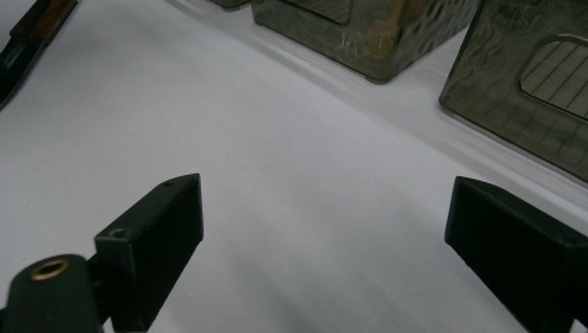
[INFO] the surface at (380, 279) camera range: 5.1 inches
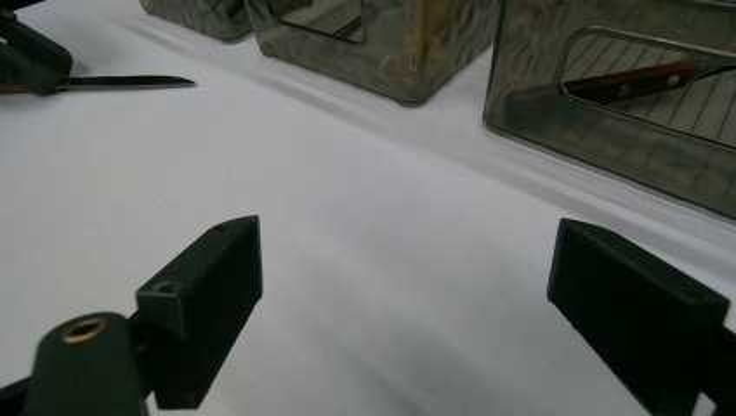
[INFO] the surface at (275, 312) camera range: 5.9 inches
